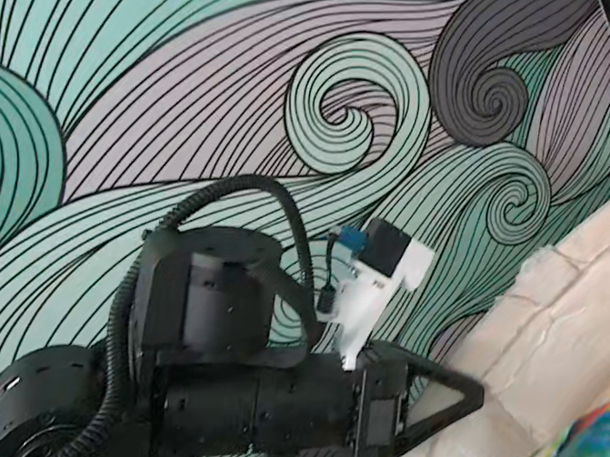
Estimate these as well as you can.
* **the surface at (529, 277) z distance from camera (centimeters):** 44
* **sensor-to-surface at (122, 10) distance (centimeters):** 63
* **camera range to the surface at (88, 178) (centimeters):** 67
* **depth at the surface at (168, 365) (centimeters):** 40
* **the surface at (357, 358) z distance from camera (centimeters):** 42
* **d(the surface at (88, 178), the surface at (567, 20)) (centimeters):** 56
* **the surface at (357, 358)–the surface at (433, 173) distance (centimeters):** 40
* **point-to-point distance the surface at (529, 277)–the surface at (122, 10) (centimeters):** 43
